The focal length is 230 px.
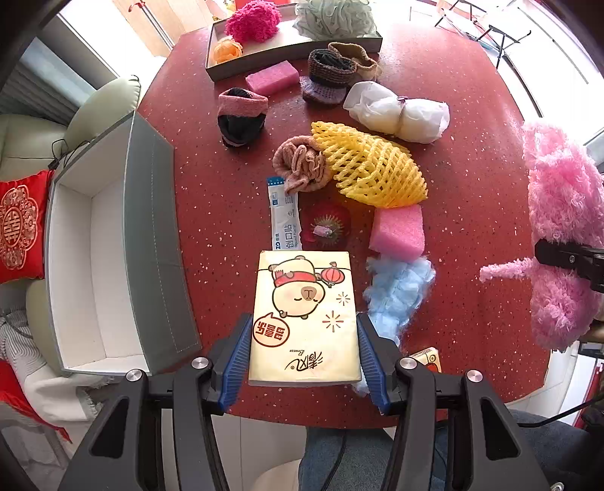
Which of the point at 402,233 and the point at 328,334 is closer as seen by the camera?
the point at 328,334

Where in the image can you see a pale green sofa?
[102, 102]

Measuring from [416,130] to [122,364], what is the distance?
46.0 centimetres

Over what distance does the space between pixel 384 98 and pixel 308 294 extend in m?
0.221

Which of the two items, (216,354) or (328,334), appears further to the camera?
(328,334)

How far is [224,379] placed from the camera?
0.068 m

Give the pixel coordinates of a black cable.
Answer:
[64,151]

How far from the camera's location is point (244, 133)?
22.6cm

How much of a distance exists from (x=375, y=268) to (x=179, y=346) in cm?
20.9

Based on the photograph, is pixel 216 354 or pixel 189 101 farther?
pixel 189 101

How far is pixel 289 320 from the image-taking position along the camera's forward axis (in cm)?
10.8

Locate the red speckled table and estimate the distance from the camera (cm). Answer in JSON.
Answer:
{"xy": [472, 189], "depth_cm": 22.5}

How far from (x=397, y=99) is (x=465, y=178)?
12.8cm

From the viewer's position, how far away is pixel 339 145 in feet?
0.595

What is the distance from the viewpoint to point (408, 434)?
44 mm

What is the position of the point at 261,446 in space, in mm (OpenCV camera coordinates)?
(-168, 733, 678)

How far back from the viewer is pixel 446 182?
0.229 meters

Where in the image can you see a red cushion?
(21,227)

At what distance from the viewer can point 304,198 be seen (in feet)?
0.791

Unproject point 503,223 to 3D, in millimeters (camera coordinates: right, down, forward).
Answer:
(255, -45, 215)

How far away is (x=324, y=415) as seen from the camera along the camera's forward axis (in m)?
0.212
